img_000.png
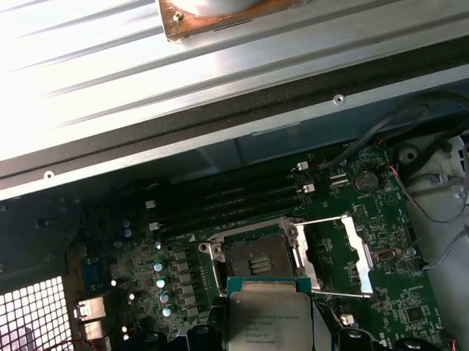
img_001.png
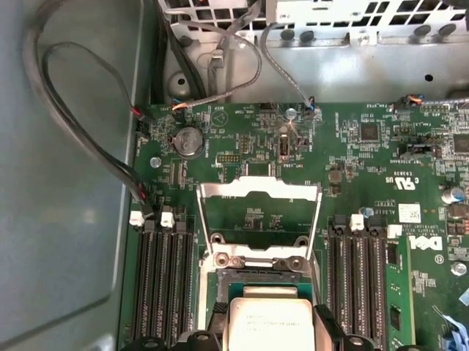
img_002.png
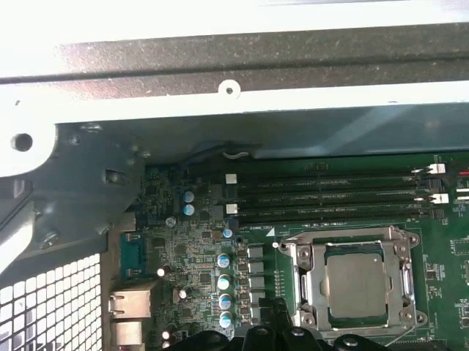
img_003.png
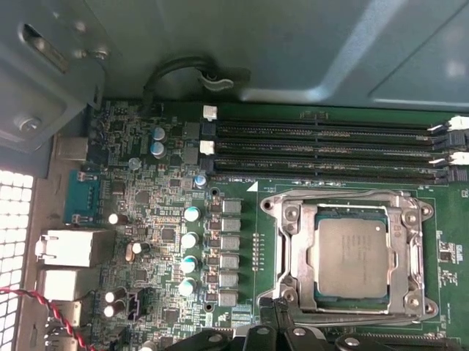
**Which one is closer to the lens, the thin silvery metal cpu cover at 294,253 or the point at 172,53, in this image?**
point at 172,53

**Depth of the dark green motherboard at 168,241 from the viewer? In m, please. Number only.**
0.171

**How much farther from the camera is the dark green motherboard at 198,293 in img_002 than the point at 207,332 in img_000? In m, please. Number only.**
0.096

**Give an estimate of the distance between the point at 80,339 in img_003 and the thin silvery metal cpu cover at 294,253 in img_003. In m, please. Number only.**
0.113

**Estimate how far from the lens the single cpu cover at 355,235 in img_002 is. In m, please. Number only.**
0.209

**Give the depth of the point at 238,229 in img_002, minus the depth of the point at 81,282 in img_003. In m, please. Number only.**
0.064

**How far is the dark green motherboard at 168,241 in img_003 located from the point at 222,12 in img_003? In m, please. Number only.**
0.122

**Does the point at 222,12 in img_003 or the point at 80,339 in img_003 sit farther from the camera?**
point at 80,339 in img_003

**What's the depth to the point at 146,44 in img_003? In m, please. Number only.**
0.130

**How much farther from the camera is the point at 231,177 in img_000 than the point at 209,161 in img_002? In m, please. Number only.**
0.061

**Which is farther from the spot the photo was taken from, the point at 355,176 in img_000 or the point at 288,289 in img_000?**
point at 355,176 in img_000

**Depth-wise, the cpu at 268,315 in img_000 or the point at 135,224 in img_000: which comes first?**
cpu at 268,315 in img_000

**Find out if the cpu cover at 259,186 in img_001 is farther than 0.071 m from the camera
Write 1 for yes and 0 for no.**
1

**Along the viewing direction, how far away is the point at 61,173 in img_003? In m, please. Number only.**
0.157

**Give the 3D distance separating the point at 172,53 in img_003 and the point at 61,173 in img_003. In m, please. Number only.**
0.088

